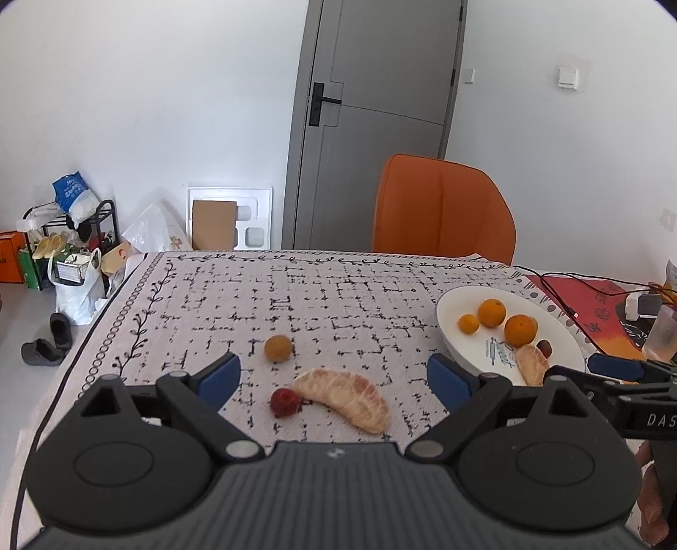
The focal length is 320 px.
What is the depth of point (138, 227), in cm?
134.5
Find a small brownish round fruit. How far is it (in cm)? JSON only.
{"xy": [278, 348], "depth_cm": 28.4}
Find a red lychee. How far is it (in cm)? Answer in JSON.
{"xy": [284, 403], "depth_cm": 23.1}
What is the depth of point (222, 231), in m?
1.60
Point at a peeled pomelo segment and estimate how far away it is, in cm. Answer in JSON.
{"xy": [345, 398], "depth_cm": 25.1}
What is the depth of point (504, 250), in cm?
82.7
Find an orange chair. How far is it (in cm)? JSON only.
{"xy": [442, 212], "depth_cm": 83.9}
